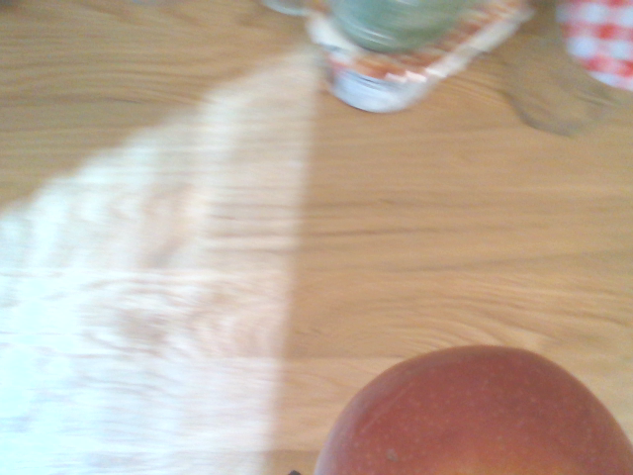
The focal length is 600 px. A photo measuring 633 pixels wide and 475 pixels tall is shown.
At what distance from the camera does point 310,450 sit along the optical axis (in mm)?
347

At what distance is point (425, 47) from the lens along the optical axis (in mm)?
348

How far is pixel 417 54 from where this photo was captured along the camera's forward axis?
350mm
